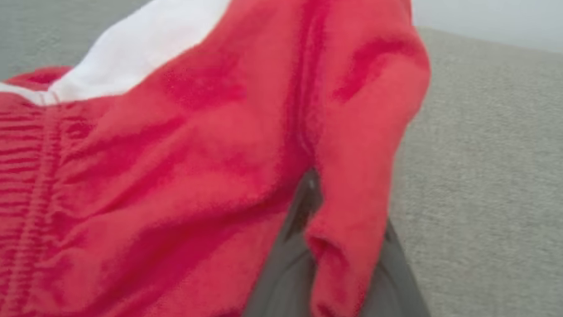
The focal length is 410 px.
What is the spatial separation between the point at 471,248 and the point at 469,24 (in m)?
0.330

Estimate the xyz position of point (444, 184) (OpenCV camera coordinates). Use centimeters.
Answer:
(7.4, 1.2, 17.4)

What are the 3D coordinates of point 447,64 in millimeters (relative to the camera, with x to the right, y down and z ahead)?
(103, -59, 239)

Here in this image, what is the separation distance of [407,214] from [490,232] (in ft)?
0.118

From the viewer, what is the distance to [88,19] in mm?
282

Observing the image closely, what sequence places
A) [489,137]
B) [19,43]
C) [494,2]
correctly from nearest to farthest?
[489,137] < [19,43] < [494,2]

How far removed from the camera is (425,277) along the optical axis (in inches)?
5.76

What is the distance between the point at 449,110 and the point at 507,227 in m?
0.076

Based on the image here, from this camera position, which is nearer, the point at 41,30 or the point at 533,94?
the point at 533,94

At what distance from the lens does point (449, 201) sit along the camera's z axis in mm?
168

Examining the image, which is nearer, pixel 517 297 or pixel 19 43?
pixel 517 297

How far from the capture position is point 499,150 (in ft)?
0.612

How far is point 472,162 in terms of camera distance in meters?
0.182

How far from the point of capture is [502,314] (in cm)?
13.5

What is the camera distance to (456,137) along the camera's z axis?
0.193 meters

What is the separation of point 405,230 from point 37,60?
0.730 ft

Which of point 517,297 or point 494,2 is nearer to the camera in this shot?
point 517,297

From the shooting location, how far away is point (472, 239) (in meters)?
0.155

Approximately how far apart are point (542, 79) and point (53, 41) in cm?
29.8

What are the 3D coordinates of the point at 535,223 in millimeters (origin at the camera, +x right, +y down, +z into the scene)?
(109, 28, 157)

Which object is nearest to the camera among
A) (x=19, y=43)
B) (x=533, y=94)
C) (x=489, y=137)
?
(x=489, y=137)

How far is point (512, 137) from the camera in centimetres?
19.2

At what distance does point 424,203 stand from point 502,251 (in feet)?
0.124
